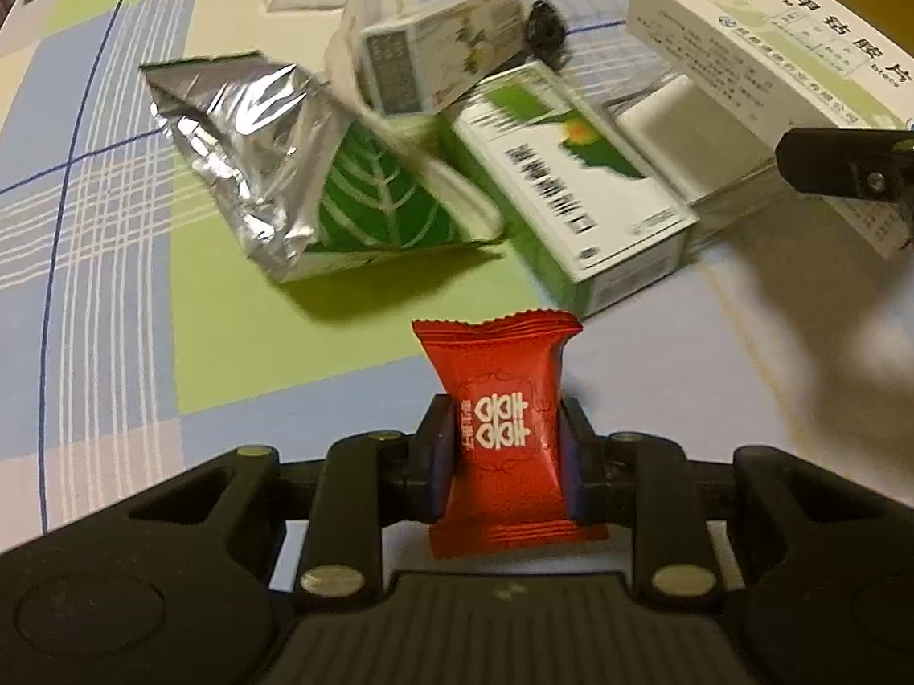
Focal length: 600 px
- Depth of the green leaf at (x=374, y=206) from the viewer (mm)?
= 213
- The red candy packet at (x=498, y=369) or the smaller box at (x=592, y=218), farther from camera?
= smaller box
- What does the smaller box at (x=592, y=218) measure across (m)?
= 0.06
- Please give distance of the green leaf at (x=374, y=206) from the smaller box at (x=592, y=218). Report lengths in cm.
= 8
